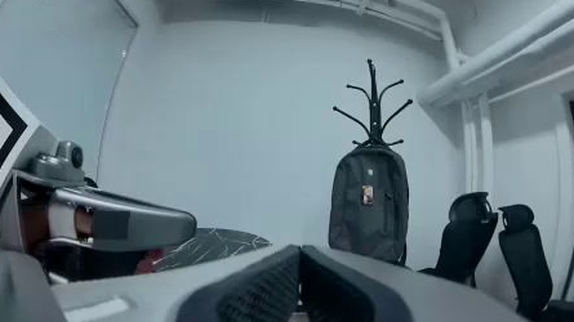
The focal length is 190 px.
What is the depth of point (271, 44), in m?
1.667
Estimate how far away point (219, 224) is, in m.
1.381
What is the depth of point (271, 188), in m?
1.473
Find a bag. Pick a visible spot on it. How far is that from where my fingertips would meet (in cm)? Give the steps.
Where the fingertips would meet: at (289, 239), depth ≈ 10.7 cm
Bag: at (370, 188), depth ≈ 73.2 cm
Ahead = object depth − fingertip depth = 73.2 − 10.7 = 62.5 cm
Right of the fingertips ≈ 28.0 cm
Down from the fingertips ≈ 10.8 cm
Distance = √(ahead² + right² + down²) = √(62.5² + 28.0² + 10.8²) = 69.3 cm
